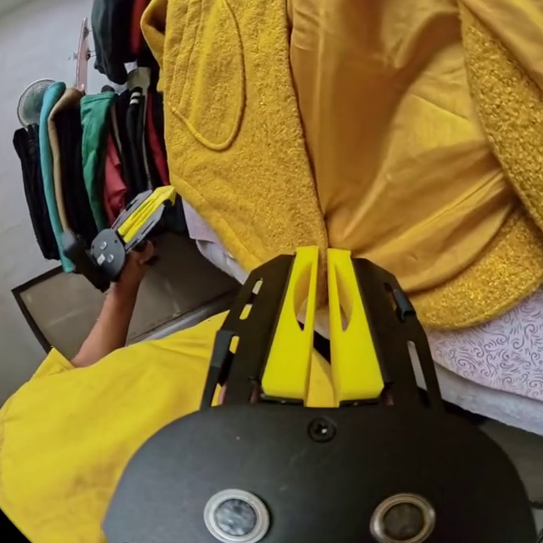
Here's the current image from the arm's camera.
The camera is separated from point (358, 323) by 0.077 meters.
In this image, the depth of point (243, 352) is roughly 0.073 meters.
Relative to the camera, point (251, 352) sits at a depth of 0.073 meters.
